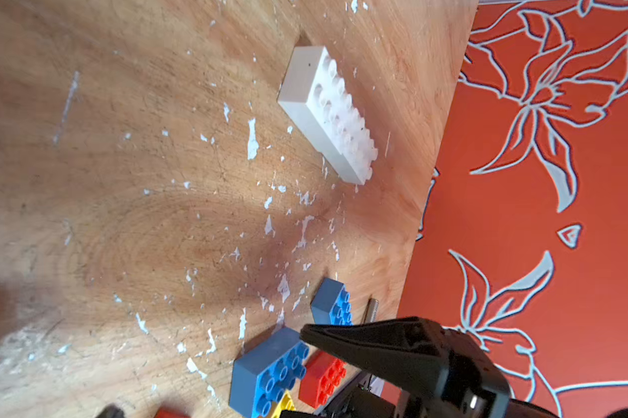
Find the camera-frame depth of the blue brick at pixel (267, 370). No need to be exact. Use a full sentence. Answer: The depth of the blue brick at pixel (267, 370) is 21 cm.
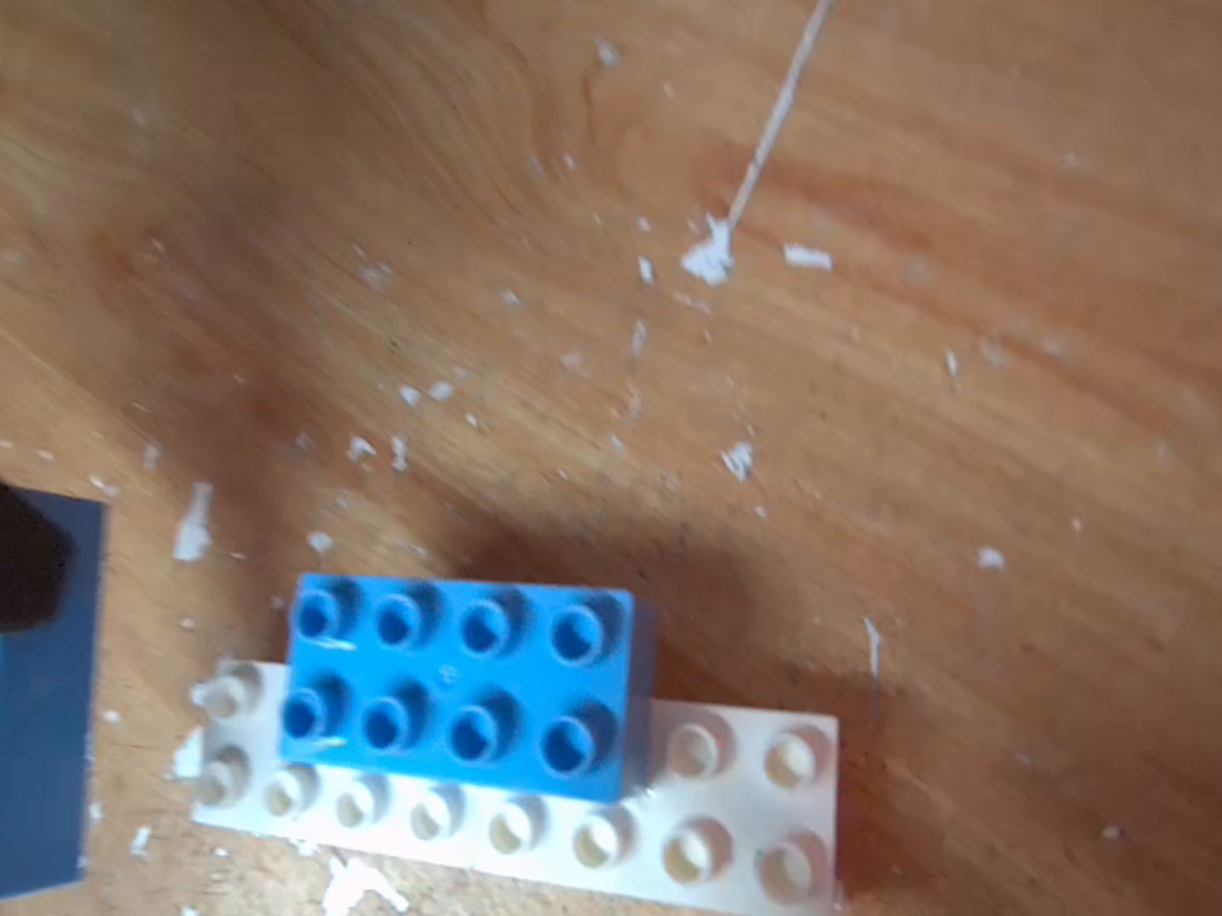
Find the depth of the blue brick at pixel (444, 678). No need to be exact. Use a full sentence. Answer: The depth of the blue brick at pixel (444, 678) is 15 cm.
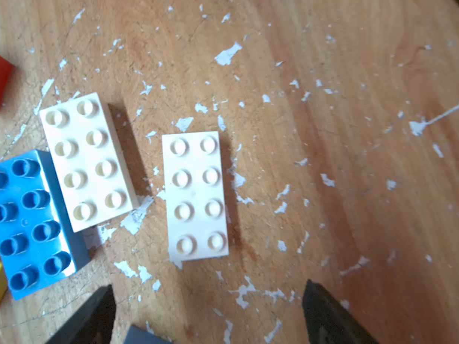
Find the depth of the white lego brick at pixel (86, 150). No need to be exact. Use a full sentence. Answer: The depth of the white lego brick at pixel (86, 150) is 14 cm.
